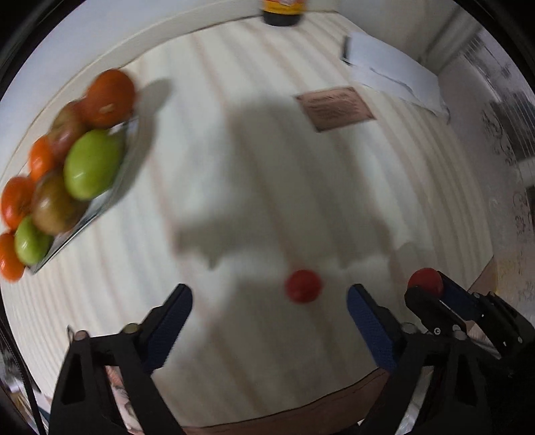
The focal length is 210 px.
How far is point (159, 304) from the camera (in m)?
0.146
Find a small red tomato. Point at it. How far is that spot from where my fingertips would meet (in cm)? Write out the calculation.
Where the fingertips would meet: at (268, 281), depth ≈ 13.1 cm
Small red tomato: at (302, 285), depth ≈ 13.2 cm
Ahead = object depth − fingertip depth = 13.2 − 13.1 = 0.1 cm
Right of the fingertips ≈ 2.3 cm
Down from the fingertips ≈ 0.4 cm
Distance = √(ahead² + right² + down²) = √(0.1² + 2.3² + 0.4²) = 2.3 cm
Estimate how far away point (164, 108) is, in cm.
16.5
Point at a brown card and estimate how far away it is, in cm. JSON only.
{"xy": [338, 107], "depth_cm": 16.9}
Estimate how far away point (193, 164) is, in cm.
15.9
